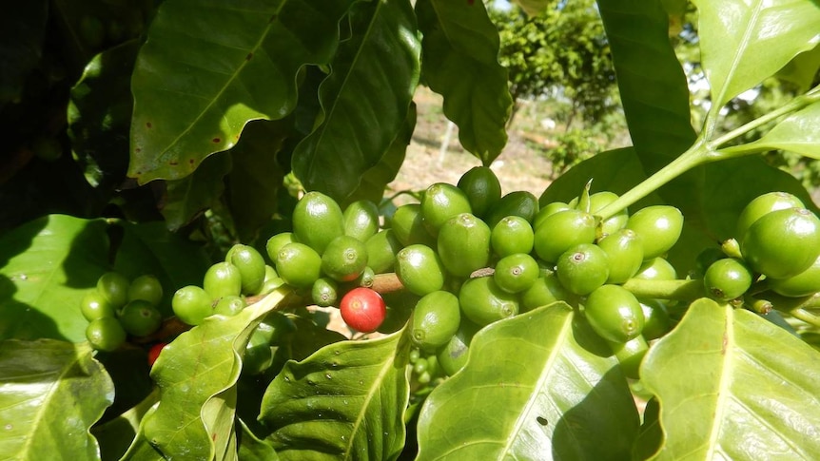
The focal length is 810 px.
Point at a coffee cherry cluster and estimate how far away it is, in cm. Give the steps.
Position in the image: (121, 309)
Edge pixels: (86, 333), (161, 284)
Size in pixels = √((161 - 86)² + (333 - 284)²) = 90 px
Real size ≈ 2.4 cm
Depth = focal length × real size / size in pixels = 810 × 2.4 / 90 = 21.6 cm
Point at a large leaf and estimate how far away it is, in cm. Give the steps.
Position in the image: (104, 116)
Edge pixels: (96, 186), (113, 48)
Size in pixels = √((113 - 96)² + (186 - 48)²) = 139 px
Real size ≈ 4.5 cm
Depth = focal length × real size / size in pixels = 810 × 4.5 / 139 = 26.2 cm
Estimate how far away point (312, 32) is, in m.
0.25
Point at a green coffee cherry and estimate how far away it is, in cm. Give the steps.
Position in the image: (463, 244)
Edge pixels: (462, 276), (465, 213)
Size in pixels = √((465 - 462)² + (276 - 213)²) = 63 px
Real size ≈ 1.5 cm
Depth = focal length × real size / size in pixels = 810 × 1.5 / 63 = 19.3 cm
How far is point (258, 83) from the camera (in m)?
0.24
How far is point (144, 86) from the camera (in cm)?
22.6
